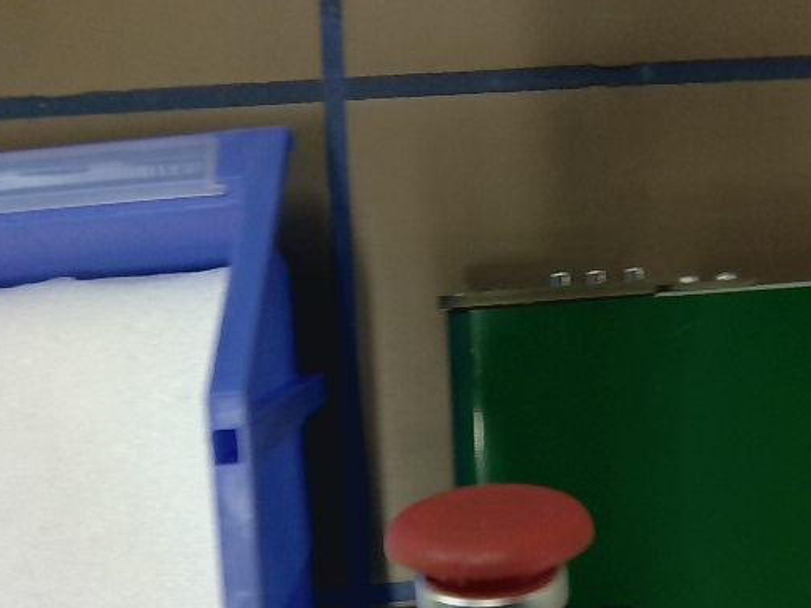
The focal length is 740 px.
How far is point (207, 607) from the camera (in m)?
0.334
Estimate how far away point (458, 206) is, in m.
0.343
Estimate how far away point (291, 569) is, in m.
0.310
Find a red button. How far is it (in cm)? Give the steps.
Position in the image: (498, 540)
Edges: (385, 540), (590, 540)
Size in pixels = 590 - 385 = 205 px
Real size ≈ 4.1 cm
Depth = focal length × real size / size in pixels = 740 × 4.1 / 205 = 14.8 cm
